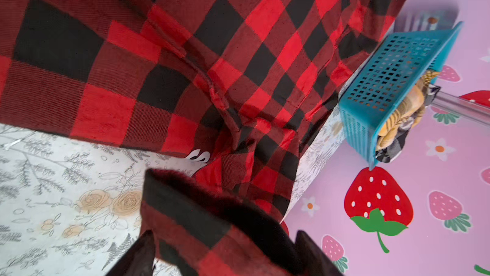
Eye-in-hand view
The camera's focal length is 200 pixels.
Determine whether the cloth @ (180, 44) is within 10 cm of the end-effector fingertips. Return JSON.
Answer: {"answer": false}
